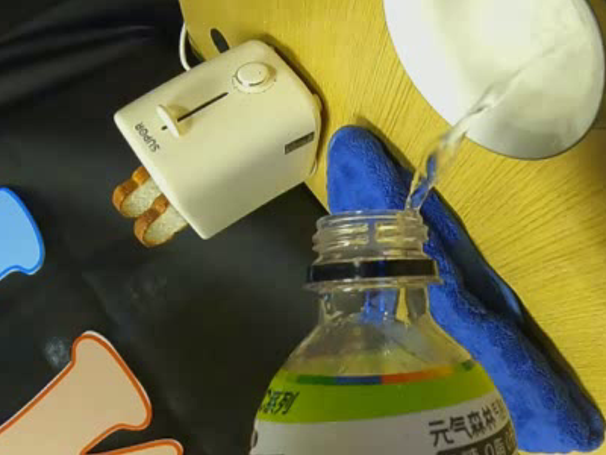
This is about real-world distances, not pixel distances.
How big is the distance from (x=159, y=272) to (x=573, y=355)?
0.55m

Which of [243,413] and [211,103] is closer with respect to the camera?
[211,103]

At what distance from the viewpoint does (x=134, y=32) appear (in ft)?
2.67

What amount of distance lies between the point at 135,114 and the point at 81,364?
0.40m

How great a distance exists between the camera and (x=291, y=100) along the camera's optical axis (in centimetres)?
47.9

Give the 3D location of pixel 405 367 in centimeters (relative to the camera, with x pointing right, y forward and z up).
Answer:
(2.0, 9.0, -3.1)

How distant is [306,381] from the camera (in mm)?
93

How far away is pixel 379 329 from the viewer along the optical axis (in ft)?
0.33

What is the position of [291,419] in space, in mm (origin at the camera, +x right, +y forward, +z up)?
(-3, 87, -41)

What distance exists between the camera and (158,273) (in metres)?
0.68

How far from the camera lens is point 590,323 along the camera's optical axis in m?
0.29

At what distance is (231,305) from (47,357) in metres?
0.28

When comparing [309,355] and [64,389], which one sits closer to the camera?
[309,355]

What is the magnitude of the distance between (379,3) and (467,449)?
32.1 centimetres

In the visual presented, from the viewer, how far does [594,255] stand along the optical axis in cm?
25.5

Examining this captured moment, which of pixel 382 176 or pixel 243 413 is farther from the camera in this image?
pixel 243 413

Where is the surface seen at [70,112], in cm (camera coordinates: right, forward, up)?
(-39.3, 74.1, 24.2)

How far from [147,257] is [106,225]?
90 mm

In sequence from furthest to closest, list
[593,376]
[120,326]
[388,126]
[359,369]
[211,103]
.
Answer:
1. [120,326]
2. [211,103]
3. [388,126]
4. [593,376]
5. [359,369]

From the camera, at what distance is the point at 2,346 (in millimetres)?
608

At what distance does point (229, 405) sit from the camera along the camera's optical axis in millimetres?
617

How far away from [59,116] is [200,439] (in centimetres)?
62.7

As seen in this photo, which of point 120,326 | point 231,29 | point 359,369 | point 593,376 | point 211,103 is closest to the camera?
point 359,369
